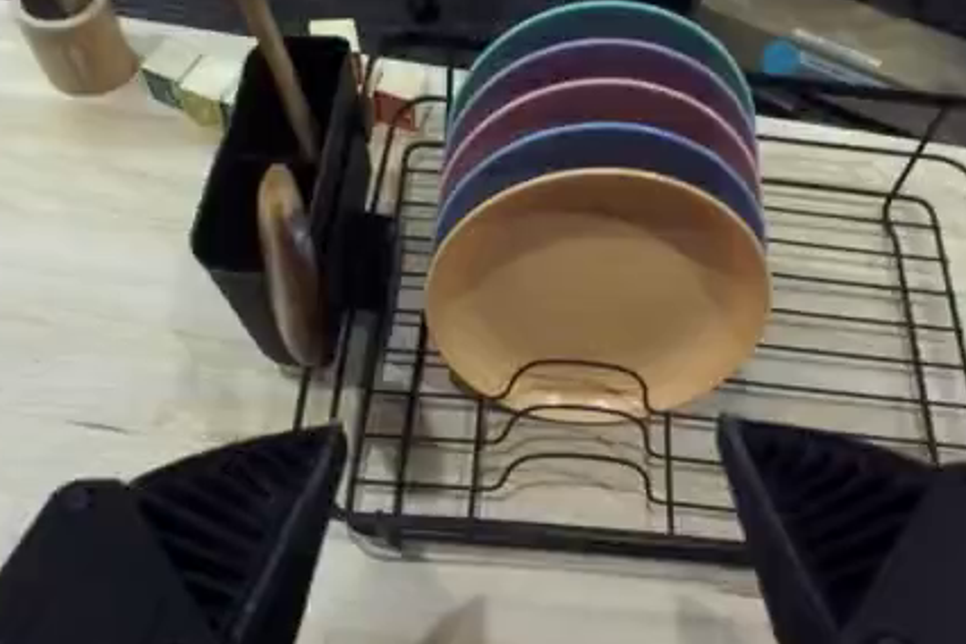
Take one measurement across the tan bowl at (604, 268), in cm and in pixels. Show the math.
Actual span ≈ 17.3 cm
Edge pixels: (427, 294), (767, 294)
Span in the image = 767 - 427 = 340 px
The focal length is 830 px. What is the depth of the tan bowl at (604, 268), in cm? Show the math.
Depth = focal length × actual span / span in the image = 830 × 17.3 / 340 = 42.2 cm
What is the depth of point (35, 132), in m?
0.56
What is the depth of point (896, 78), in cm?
173.7
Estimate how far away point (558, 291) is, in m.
0.44
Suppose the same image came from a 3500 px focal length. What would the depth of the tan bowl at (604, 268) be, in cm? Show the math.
Depth = focal length × actual span / span in the image = 3500 × 17.3 / 340 = 178.1 cm
